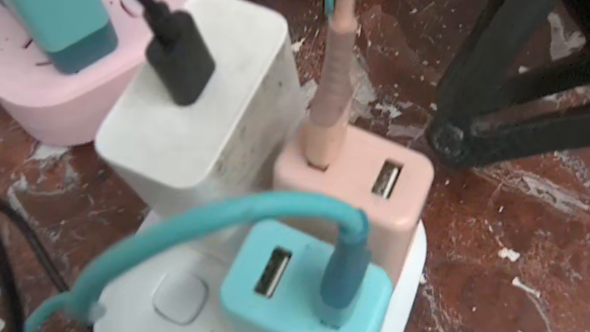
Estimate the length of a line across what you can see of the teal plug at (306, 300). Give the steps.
True span ≈ 4.1 cm
Opposite edges: (228, 271), (381, 328)
Span in the image = √((381 - 228)² + (328 - 271)²) = 163 px
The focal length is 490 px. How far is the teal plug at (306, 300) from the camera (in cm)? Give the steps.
Distance from the camera = focal length · true span / span in the image = 490 · 4.1 / 163 = 12.3 cm
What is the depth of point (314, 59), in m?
0.249
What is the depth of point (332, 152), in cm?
12.6
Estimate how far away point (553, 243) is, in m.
0.217
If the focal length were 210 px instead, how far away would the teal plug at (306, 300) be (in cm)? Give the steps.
Distance from the camera = focal length · true span / span in the image = 210 · 4.1 / 163 = 5.3 cm
